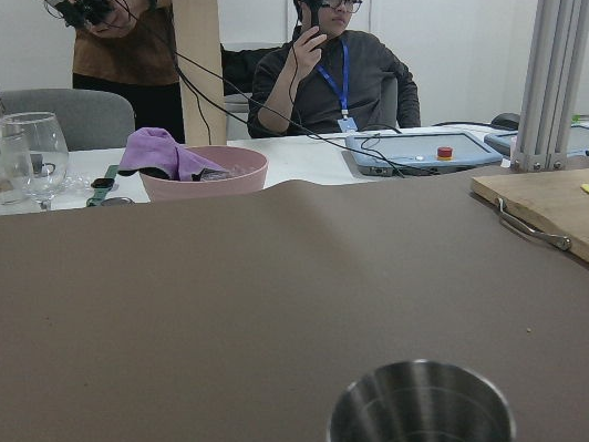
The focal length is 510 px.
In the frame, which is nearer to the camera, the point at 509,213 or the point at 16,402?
the point at 16,402

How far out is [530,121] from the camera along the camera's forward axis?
0.670 meters

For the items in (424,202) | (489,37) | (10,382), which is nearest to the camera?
(10,382)

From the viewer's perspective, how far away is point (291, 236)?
52.2 centimetres

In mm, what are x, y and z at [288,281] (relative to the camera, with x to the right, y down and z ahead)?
(-5, 52, 438)

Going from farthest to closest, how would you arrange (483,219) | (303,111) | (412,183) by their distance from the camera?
(303,111) → (412,183) → (483,219)

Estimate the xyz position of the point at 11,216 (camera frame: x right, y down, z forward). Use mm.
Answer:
(-314, -5, 572)

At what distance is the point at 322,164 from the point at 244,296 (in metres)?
0.717

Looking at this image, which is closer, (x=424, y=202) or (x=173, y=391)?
(x=173, y=391)

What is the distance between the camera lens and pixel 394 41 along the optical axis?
2549mm

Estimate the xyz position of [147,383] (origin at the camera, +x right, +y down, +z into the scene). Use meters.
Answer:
(-0.091, 0.101, 0.323)

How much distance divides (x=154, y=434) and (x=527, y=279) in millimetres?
322

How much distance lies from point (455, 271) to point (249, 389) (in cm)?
22.3

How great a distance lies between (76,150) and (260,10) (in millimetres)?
1403

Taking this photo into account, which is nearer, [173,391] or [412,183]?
[173,391]

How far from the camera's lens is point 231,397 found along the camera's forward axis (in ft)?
1.022

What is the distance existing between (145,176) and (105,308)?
351 millimetres

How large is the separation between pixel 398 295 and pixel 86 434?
0.243m

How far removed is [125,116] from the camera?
124.2 cm

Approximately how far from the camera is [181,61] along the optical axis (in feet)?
3.662

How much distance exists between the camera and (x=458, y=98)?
9.041 ft

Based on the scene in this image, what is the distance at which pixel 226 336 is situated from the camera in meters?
0.368

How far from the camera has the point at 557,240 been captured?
19.17 inches
